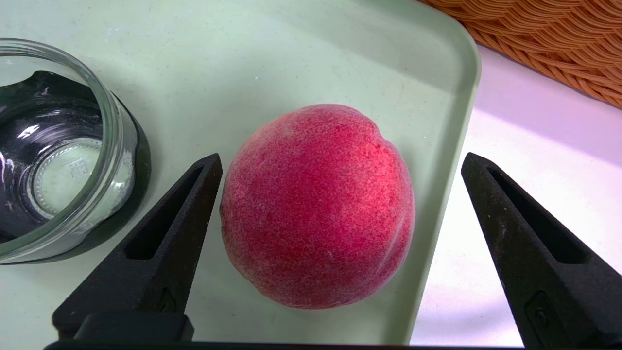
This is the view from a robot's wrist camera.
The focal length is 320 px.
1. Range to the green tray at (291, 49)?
18.0 cm
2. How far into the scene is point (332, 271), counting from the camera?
8.9 cm
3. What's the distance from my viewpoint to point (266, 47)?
17.9 cm
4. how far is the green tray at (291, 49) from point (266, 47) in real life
1.4 cm
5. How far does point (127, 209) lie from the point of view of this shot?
12.7 cm
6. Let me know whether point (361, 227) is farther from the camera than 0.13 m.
nope
